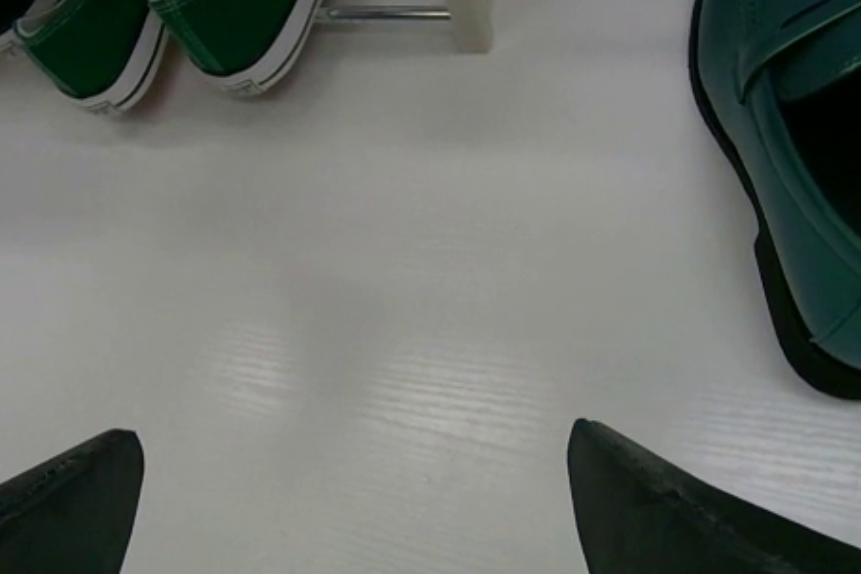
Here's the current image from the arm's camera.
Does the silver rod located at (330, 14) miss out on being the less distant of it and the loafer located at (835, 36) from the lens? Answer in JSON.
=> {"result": "yes"}
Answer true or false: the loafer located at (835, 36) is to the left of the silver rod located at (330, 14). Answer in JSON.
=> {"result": "false"}
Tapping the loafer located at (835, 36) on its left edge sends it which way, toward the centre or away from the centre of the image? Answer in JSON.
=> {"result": "away from the centre"}
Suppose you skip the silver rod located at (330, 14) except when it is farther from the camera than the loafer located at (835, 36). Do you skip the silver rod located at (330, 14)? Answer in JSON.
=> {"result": "no"}
